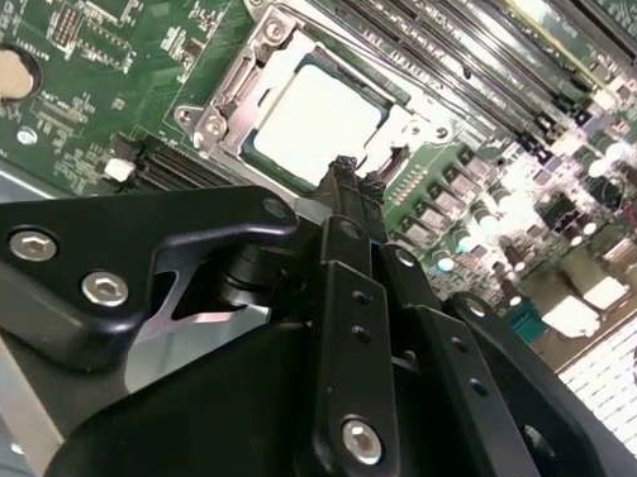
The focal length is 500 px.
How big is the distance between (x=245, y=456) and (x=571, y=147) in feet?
0.625

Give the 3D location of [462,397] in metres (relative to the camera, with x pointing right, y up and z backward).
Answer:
(0.022, -0.025, -0.079)

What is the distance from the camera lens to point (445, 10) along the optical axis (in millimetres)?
187

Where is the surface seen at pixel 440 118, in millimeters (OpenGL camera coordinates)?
(51, 51, -212)

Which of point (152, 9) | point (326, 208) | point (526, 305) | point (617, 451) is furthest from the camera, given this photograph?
point (526, 305)

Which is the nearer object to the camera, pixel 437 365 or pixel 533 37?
pixel 437 365

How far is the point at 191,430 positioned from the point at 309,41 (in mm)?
160

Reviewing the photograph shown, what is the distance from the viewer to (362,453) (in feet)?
0.204

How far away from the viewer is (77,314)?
0.066 meters

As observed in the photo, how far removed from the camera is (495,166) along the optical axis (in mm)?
227

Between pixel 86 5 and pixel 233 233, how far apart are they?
0.461 ft

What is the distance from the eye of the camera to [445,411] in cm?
7.9

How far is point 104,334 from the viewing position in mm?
67

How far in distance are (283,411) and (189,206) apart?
0.150 feet

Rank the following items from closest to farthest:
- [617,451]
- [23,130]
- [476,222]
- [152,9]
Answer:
[617,451], [152,9], [23,130], [476,222]

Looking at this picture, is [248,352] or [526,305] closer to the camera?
[248,352]

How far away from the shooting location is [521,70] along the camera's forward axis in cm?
20.1

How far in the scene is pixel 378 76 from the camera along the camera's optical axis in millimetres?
201

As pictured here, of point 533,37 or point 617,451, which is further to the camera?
point 533,37

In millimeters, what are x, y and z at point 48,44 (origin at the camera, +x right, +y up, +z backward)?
(-106, 76, -192)

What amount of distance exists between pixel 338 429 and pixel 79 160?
0.648 feet

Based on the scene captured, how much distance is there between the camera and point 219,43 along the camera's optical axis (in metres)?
0.194

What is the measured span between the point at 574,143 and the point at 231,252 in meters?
0.161
